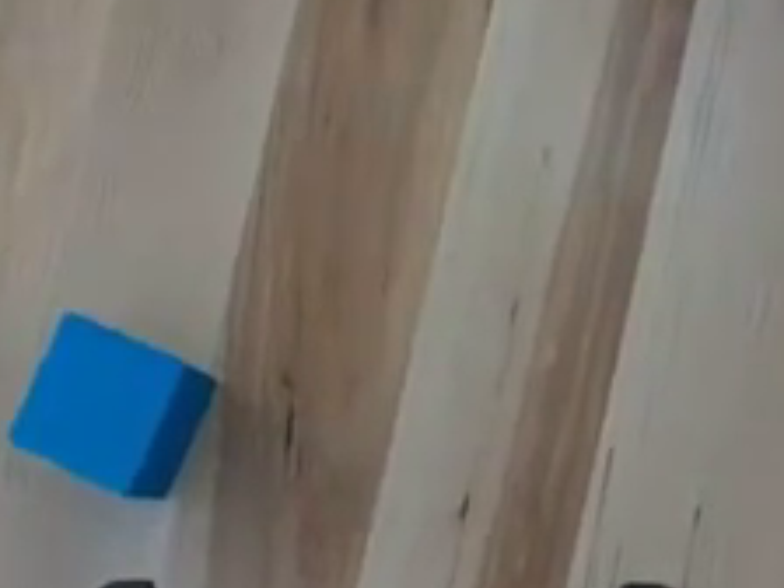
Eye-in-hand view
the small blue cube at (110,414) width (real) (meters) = 0.04
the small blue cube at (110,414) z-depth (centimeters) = 23
